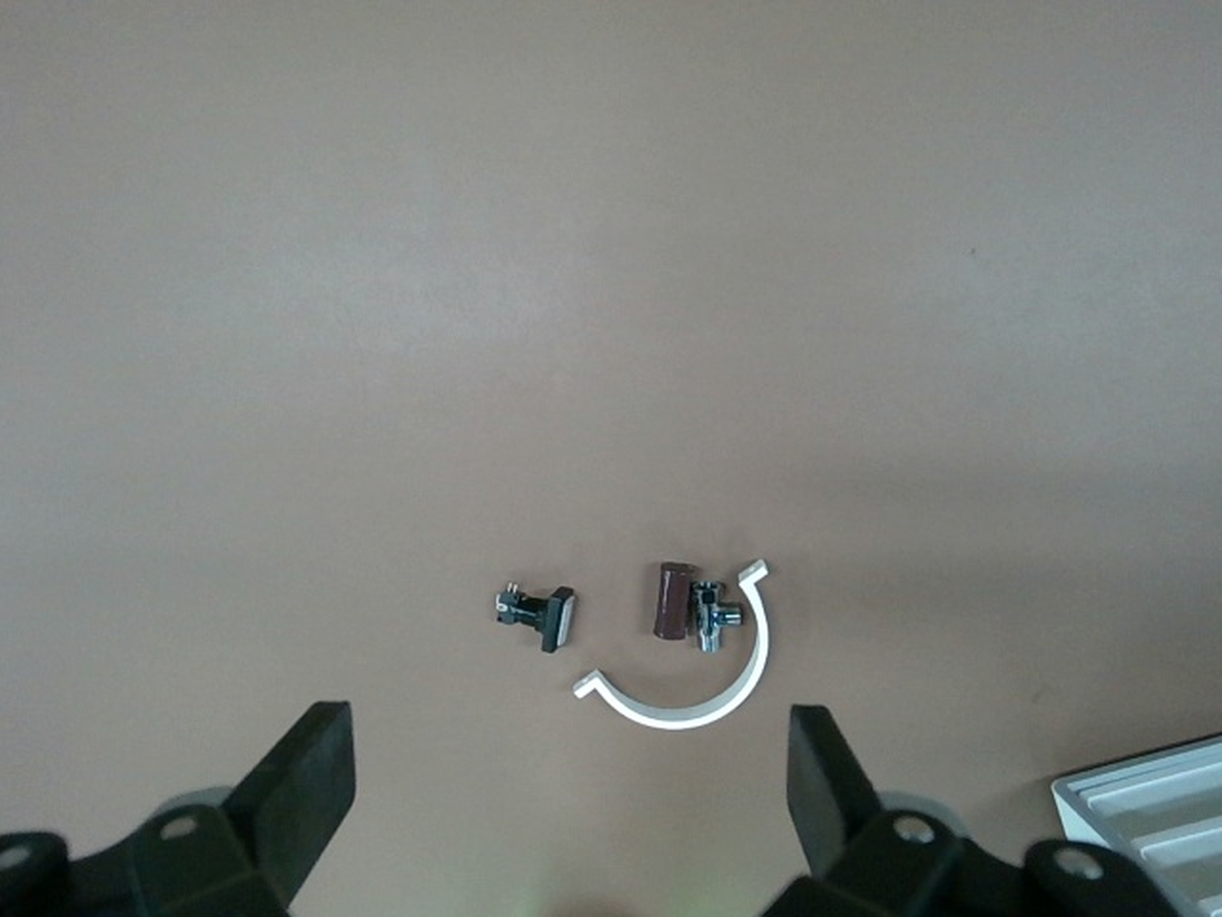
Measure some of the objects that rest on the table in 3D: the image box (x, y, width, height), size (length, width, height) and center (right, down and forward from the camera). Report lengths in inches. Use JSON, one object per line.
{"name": "dark brown cylinder", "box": [653, 562, 42, 78], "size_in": [2.4, 1.0, 0.9], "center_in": [2.1, 4.8, 25.0]}
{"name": "black metal connector", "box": [496, 583, 81, 70], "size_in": [2.6, 2.0, 1.0], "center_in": [-2.6, 5.4, 25.3]}
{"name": "white curved plastic handle", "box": [573, 560, 196, 170], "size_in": [7.8, 3.8, 0.8], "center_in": [2.9, 7.1, 25.3]}

